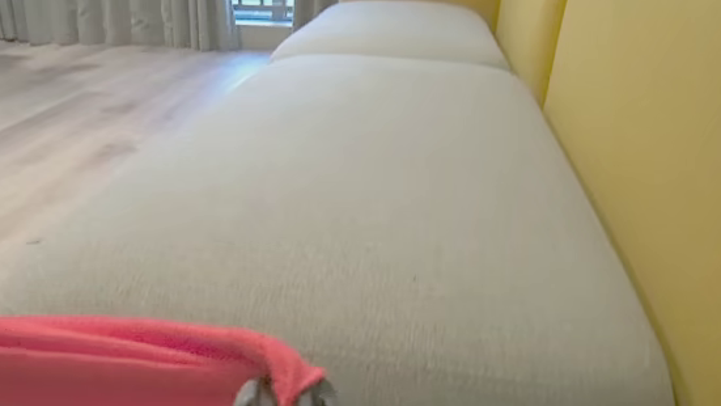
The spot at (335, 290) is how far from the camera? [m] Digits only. 0.484
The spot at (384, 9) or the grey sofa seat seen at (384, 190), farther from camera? spot at (384, 9)
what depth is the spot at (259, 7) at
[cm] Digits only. 374.5
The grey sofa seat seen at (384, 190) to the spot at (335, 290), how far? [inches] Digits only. 7.7
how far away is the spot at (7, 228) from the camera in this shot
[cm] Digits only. 138.5
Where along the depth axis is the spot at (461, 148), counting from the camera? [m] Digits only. 0.814
